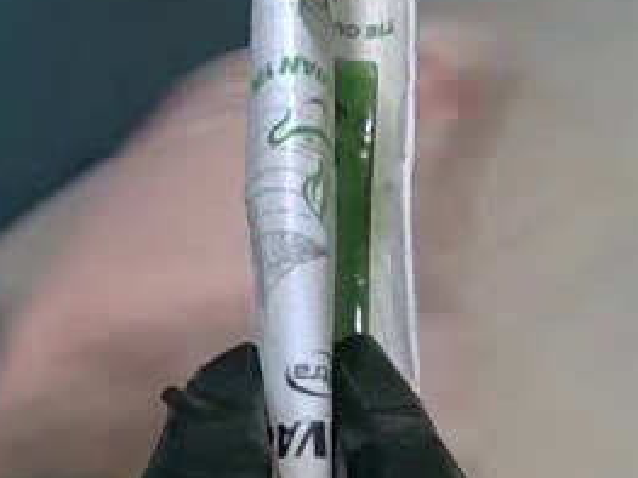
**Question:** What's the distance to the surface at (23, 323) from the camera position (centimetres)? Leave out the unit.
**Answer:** 73.7

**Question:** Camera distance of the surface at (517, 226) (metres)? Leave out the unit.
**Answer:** 0.874

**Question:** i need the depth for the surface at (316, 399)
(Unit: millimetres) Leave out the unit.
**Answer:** 85

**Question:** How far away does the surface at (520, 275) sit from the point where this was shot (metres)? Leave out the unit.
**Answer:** 0.827

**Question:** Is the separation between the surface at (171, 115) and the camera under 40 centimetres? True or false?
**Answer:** False.

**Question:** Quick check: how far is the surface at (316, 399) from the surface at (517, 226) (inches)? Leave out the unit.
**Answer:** 31.8

